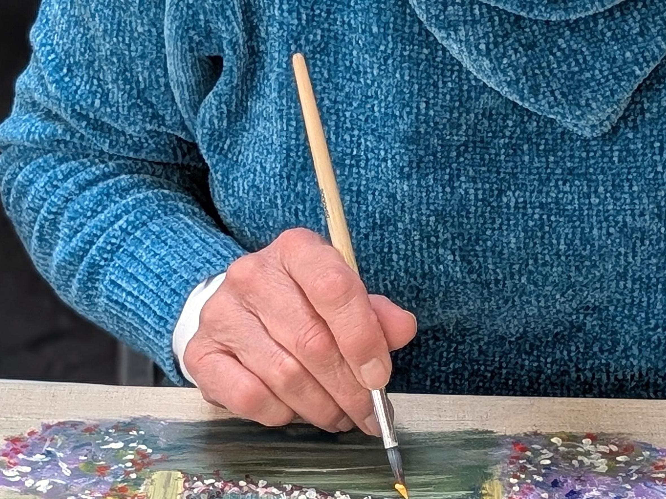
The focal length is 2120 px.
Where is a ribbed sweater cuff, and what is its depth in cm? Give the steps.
Location: (162, 280)
Opposite edges: (130, 346), (197, 218)
Size in pixels = √((197 − 130)² + (346 − 218)²) = 144 px
Physical size ≈ 6.8 cm
Depth = focal length × physical size ÷ size in pixels = 2120 × 6.8 ÷ 144 = 100.1 cm
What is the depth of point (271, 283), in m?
0.93
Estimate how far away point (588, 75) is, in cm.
95.1
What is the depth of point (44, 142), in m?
1.02
